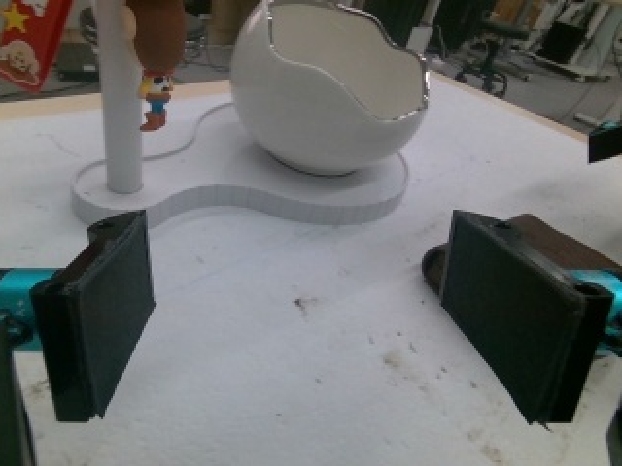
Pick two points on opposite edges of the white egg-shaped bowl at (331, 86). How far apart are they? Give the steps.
Real span ≈ 12.4 cm
Opposite edges: (232, 62), (423, 117)
Span in pixels = √((423 - 232)² + (117 - 62)²) = 199 px
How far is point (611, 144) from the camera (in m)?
0.30
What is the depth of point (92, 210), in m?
0.23
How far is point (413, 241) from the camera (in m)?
0.28
